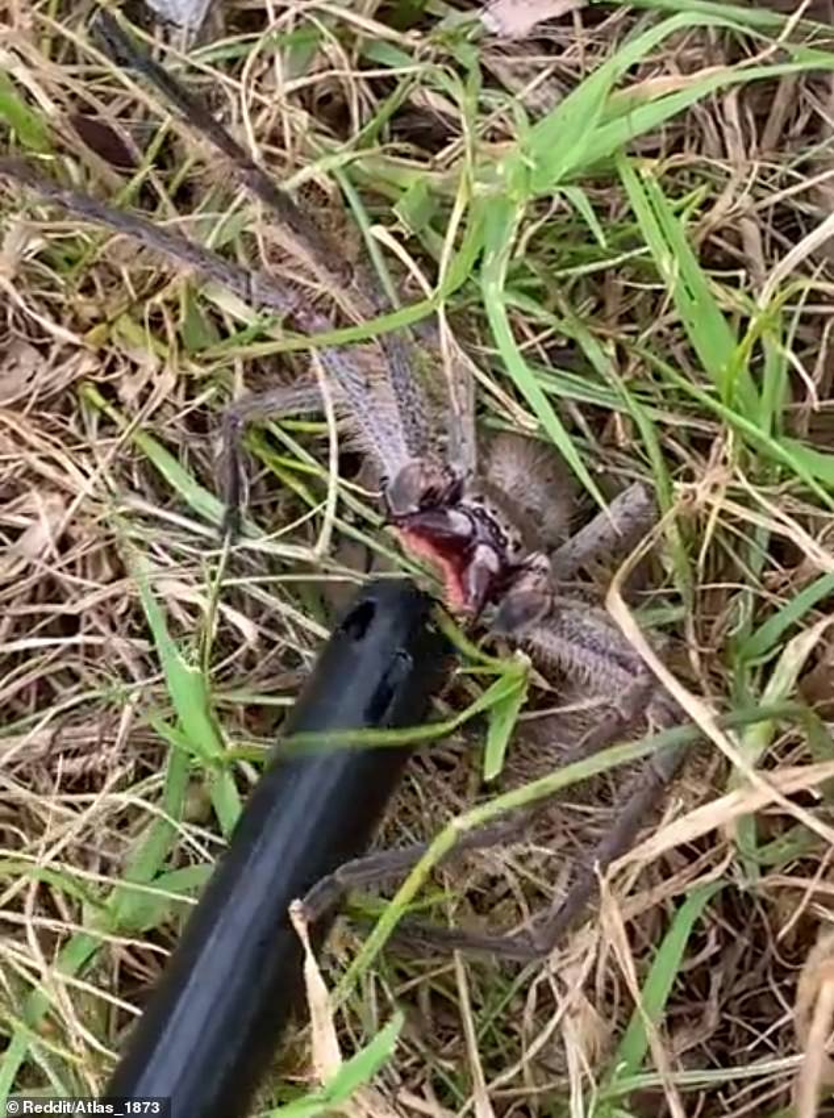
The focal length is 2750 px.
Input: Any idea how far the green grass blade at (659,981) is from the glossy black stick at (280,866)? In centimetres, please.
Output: roughly 6.0 centimeters
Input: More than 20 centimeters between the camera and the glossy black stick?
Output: yes
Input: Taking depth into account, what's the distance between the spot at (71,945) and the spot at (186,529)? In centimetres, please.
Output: roughly 6.7 centimeters
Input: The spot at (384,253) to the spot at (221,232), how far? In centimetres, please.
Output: roughly 2.7 centimeters
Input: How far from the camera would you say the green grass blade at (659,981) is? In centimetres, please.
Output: roughly 40.6 centimeters
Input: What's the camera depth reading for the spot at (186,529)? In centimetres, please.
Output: roughly 43.0 centimeters
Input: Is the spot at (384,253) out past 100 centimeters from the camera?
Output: no
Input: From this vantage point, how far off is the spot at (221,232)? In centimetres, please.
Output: roughly 42.5 centimeters
